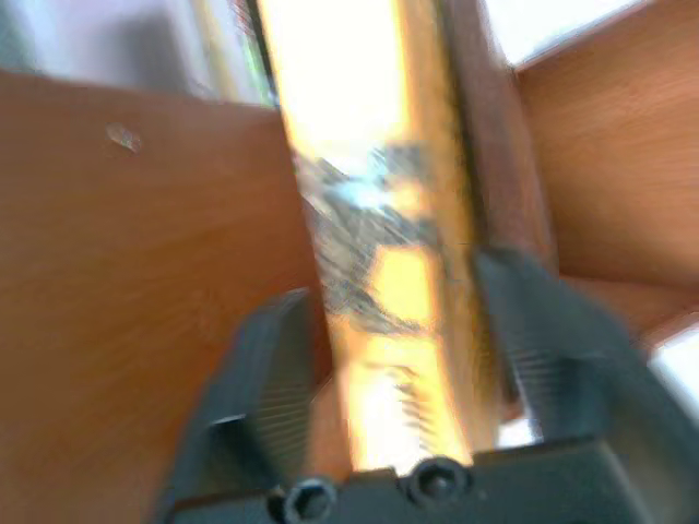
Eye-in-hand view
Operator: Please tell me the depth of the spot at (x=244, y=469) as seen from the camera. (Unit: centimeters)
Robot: 8.0 cm
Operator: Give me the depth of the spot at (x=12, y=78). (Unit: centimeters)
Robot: 12.5 cm
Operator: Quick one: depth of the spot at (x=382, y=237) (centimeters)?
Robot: 10.0 cm
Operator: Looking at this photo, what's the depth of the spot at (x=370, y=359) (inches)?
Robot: 4.2 in
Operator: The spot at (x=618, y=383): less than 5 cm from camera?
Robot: No
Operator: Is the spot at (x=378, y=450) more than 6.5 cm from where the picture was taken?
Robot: Yes
